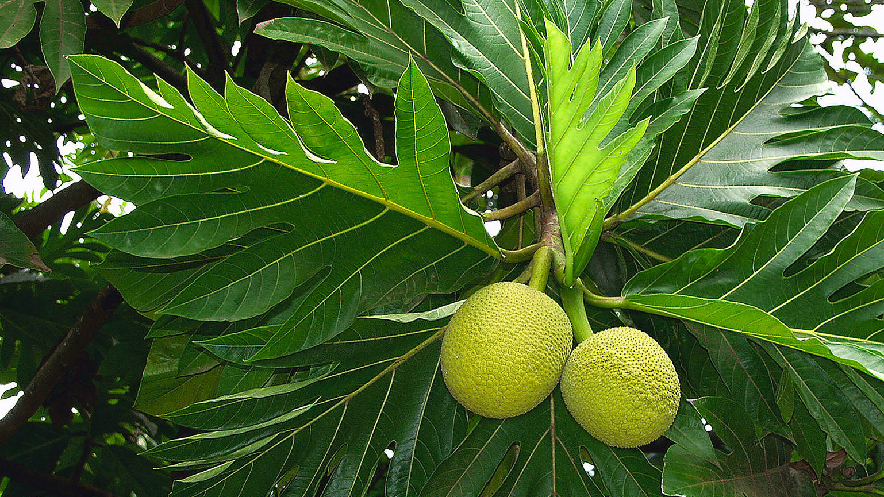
Query: How far back from the lens is the green leaf at pixel [276, 205]?
Result: Approximately 1.087 meters
Query: How far is the midrib of leaf at pixel [321, 178] from me, looking through this camera?
Result: Approximately 1.079 meters
Query: What depth does the camera see the green breadfruit at pixel [504, 350] at?
Result: Approximately 1.095 meters
Query: What's the camera's distance to the pair of breadfruit at pixel [542, 357]?
Result: Approximately 1.121 meters
